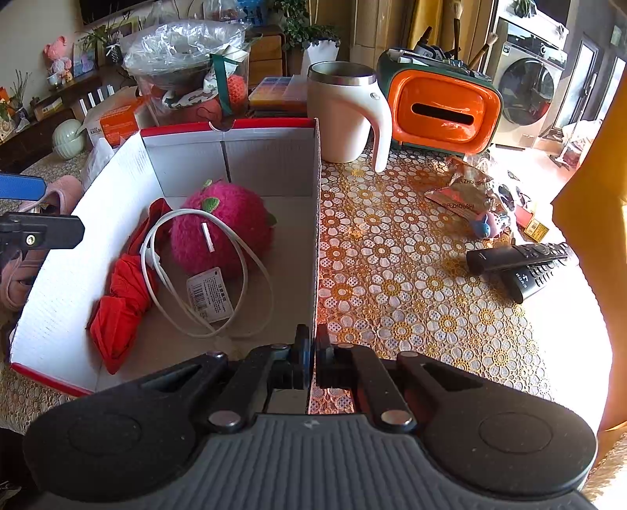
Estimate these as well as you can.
1. is the spot at <200, 230> closer than 0.12 metres to the camera
Format: JSON
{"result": false}
2. How much depth separates the spot at <237, 234> from the spot at <365, 25> in metres? Format: JSON
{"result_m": 0.922}
3. Estimate the camera's range to the spot at <539, 262>. (Unit: metres) Format: JSON
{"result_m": 0.266}
4. What is the distance between the camera and the spot at <148, 241> in metres? Format: JSON
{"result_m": 0.221}
